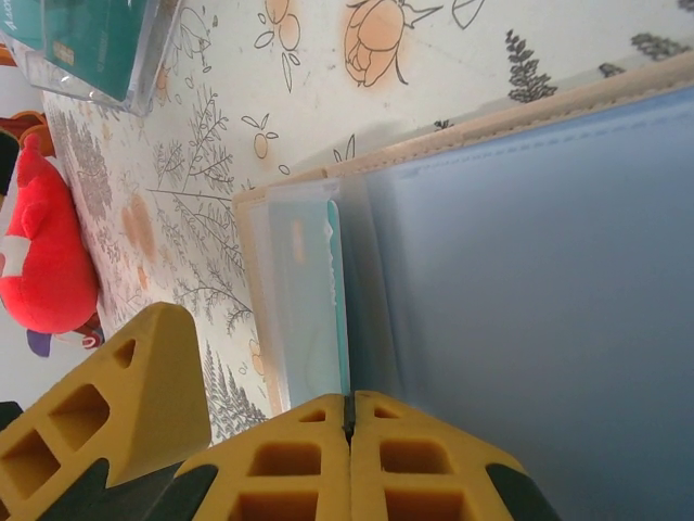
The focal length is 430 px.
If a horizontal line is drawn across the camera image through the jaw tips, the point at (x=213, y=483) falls below it.
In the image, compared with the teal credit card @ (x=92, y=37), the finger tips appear lower.
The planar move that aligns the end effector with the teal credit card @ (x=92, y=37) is 11 cm left and 8 cm up.
